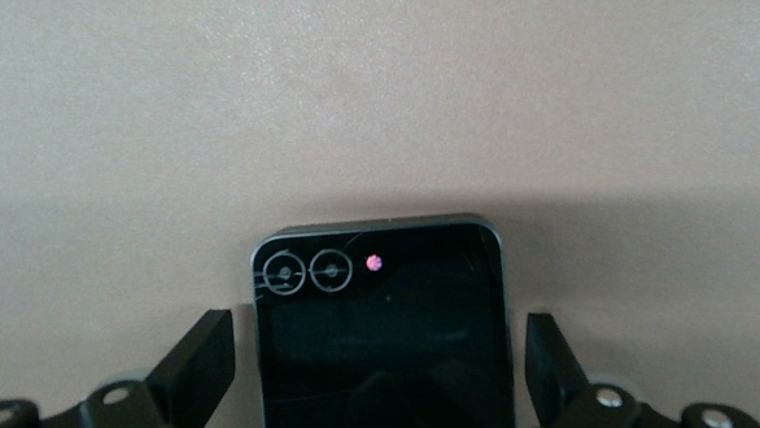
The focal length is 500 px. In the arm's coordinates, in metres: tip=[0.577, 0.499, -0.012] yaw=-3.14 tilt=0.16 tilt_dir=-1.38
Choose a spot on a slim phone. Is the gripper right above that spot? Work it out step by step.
Slim phone: pixel (384, 330)
Spot straight below the gripper: (385, 326)
Gap right in the picture ≈ 0.002 m
Gap up in the picture ≈ 0.005 m
Picture right, in the arm's axes = (cos(yaw), sin(yaw)) = (cos(-3.14), sin(-3.14)) = (-1.000, -0.002)
Picture up, in the arm's axes = (-sin(yaw), cos(yaw)) = (0.002, -1.000)
Move = gap right * picture right + gap up * picture up = 0.002 * (-1.000, -0.002) + 0.005 * (0.002, -1.000) = (-0.002, -0.005) m
Target = tip + move = (0.577, 0.499) + (-0.002, -0.005) = (0.575, 0.494) m
Length of the move = sqrt((-0.002)^2 + (-0.005)^2) = 0.005 m
Lined up (within 0.02 m)? 0.005 < 0.02, so yes
